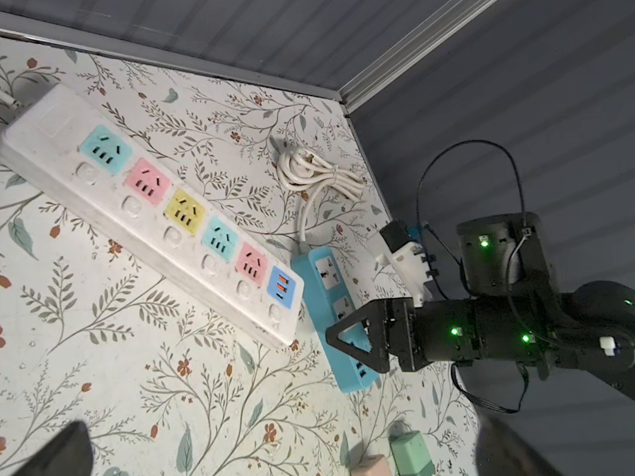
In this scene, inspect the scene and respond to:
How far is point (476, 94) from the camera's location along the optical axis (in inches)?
27.91

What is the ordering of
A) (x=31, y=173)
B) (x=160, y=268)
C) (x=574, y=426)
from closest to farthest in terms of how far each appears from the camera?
(x=31, y=173), (x=160, y=268), (x=574, y=426)

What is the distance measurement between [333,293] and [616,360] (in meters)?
0.263

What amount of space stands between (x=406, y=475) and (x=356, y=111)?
61.4 cm

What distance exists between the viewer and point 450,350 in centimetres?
41.1

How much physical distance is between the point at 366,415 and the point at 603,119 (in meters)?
0.521

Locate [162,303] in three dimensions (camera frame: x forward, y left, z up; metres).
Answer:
(0.351, 0.138, -0.054)

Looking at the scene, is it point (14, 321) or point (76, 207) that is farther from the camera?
point (76, 207)

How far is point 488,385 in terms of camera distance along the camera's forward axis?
77.0 centimetres

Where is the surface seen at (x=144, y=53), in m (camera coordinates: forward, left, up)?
(0.448, 0.204, 0.204)

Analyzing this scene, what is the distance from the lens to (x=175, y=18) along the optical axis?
453mm

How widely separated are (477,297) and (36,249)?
1.269 feet

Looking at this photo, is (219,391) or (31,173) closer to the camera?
(31,173)

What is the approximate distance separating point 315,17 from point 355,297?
14.84 inches

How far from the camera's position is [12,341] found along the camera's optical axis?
0.258 m

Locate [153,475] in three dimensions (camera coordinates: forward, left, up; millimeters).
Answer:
(299, 123, -163)

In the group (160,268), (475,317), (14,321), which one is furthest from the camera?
(475,317)

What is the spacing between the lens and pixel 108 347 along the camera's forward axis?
0.304 meters

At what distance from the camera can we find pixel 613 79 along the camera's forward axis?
604mm

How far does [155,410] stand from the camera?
315 mm

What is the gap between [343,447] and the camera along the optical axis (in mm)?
452

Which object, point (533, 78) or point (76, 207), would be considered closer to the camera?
point (76, 207)

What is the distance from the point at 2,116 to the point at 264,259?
0.848 feet
